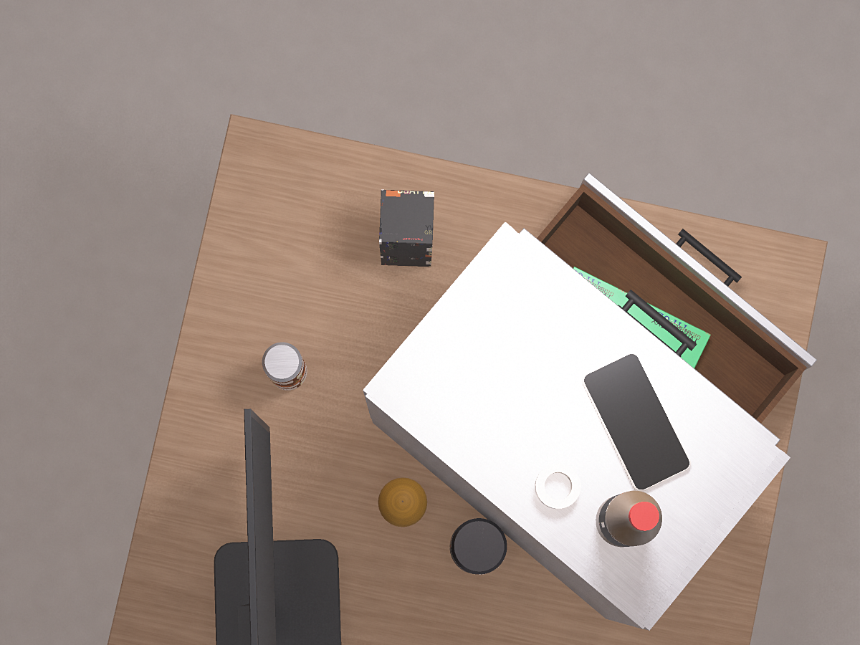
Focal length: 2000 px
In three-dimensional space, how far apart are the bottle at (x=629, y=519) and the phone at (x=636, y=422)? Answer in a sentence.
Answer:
The phone at (x=636, y=422) lies at a distance from the bottle at (x=629, y=519) of about 0.24 m.
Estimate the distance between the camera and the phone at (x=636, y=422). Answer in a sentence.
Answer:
The phone at (x=636, y=422) appears at a camera distance of 2.31 m.
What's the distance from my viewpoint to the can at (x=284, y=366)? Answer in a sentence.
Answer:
The can at (x=284, y=366) is at a depth of 2.63 m.
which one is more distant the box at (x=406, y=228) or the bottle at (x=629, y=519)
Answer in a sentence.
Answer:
As for the box at (x=406, y=228) and the bottle at (x=629, y=519), the farther away is the box.
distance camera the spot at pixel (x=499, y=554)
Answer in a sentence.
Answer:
Seen from the camera, the spot at pixel (x=499, y=554) lies at a depth of 2.63 m.
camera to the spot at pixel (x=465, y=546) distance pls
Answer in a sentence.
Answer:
The spot at pixel (x=465, y=546) is at a depth of 2.63 m.
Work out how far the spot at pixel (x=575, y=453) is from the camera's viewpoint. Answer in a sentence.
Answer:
Looking through the camera, the spot at pixel (x=575, y=453) is about 2.32 m away.
